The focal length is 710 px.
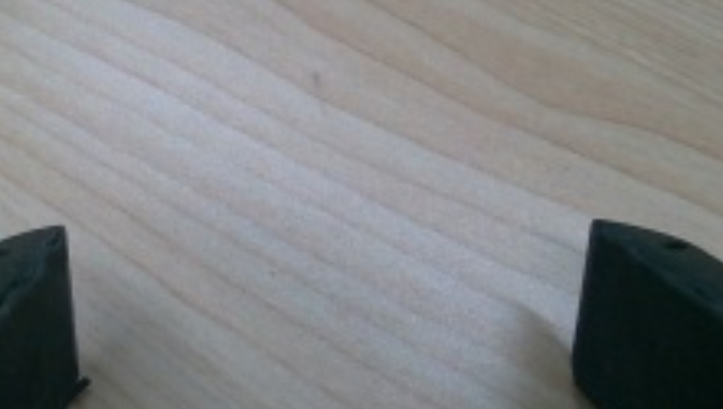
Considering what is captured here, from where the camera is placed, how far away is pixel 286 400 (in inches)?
4.01

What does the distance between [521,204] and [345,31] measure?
0.047 m

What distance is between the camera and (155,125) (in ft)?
0.402

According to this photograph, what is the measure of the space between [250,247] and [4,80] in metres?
0.057

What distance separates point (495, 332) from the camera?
11.1cm

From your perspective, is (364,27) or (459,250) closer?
(459,250)

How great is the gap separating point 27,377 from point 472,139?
8.5 centimetres

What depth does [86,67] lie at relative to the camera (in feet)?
0.418

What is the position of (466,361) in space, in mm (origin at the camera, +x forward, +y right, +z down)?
(108, 15, 23)

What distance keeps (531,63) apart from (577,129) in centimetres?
1.6

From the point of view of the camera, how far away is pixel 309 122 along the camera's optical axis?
0.416ft

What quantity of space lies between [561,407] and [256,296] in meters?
0.047

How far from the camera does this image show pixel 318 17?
0.458ft

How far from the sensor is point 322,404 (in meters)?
0.102

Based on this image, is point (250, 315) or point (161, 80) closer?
point (250, 315)

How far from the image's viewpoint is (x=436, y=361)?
10.8 cm

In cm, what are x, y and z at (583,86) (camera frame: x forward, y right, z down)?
(13.8, 4.0, -2.2)

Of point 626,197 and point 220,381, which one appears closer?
point 220,381

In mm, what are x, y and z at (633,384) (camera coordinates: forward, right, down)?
(83, 30, 20)

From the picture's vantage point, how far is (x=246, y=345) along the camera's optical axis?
0.105 metres

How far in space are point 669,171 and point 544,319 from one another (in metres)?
0.038
